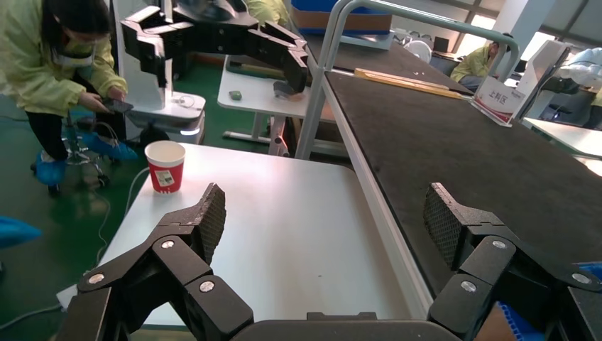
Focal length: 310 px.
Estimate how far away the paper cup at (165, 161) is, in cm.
72.3
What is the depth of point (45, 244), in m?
1.407
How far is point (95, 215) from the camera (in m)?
1.599
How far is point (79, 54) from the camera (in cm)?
133.6
